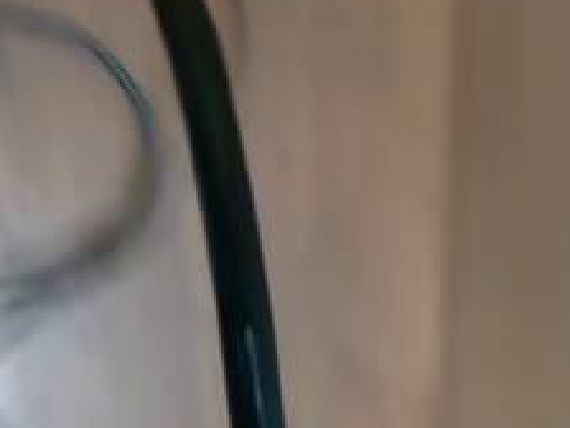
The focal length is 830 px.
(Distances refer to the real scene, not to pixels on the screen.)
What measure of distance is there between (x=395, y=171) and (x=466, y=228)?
5.5cm

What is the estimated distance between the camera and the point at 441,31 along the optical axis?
474 mm

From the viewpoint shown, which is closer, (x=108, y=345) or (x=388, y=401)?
(x=108, y=345)

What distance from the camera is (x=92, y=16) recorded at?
1.184 ft

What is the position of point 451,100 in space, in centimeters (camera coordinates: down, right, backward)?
(-6.6, 9.7, -48.3)

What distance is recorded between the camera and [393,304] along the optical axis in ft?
1.576

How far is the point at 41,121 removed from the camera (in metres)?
0.354

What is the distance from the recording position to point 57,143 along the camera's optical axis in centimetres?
35.9

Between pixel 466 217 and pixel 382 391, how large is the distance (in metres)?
0.112

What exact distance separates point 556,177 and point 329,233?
12.1 centimetres

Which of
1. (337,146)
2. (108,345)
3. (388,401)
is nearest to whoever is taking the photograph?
(108,345)

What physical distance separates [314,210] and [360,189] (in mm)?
32

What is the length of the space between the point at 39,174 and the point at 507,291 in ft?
0.854

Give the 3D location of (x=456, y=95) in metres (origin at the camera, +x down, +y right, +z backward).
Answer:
(-0.068, 0.099, -0.481)

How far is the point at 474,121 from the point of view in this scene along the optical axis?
47.1cm

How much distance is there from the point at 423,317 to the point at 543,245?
0.295 ft

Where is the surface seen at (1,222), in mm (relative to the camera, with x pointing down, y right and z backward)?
(4, -120, -350)

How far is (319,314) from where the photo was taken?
451 mm

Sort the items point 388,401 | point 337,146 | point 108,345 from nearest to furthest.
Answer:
point 108,345 → point 337,146 → point 388,401

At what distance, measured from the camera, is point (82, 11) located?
0.358m

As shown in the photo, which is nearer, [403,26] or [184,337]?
[184,337]

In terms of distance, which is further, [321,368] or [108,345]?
[321,368]

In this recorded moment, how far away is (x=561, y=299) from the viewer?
432 millimetres
